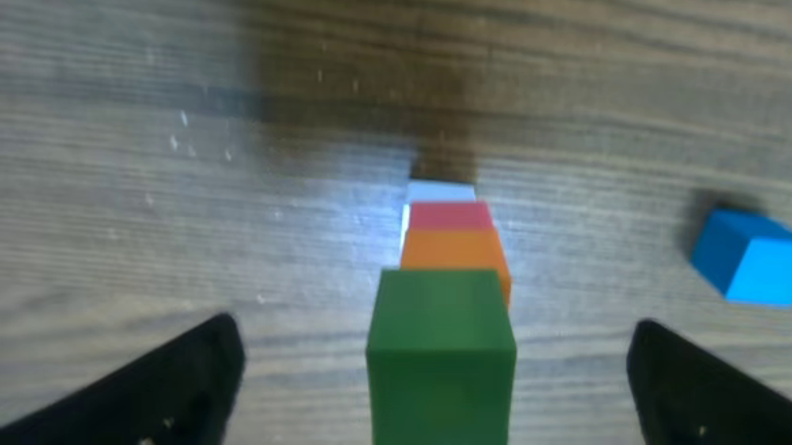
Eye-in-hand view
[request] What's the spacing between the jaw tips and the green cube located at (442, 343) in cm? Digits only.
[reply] 2.4
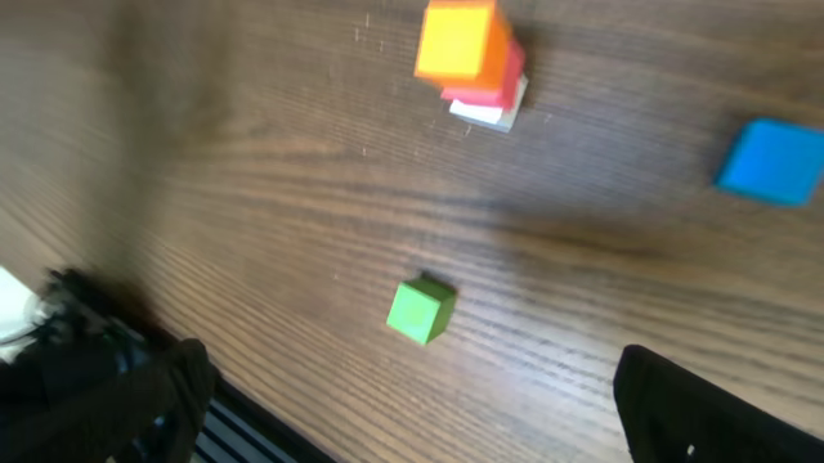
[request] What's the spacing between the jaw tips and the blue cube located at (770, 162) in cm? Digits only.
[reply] 15.4
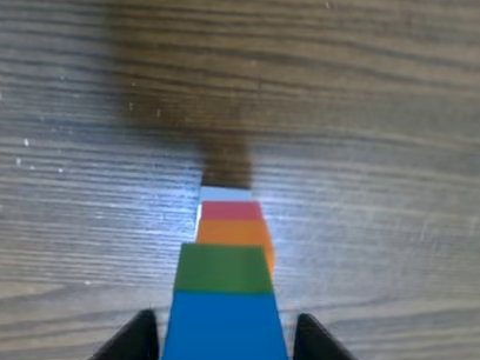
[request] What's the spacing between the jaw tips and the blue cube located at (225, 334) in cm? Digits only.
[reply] 1.9
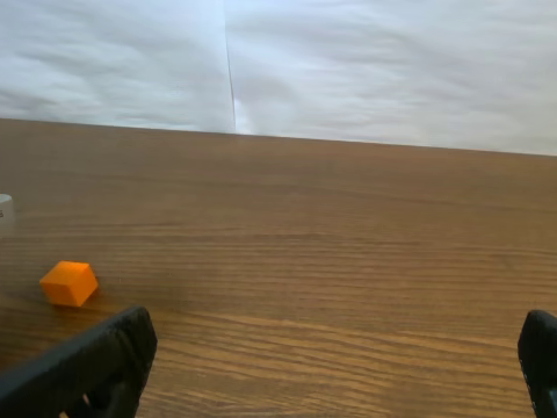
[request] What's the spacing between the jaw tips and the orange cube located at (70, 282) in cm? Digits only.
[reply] 30.4
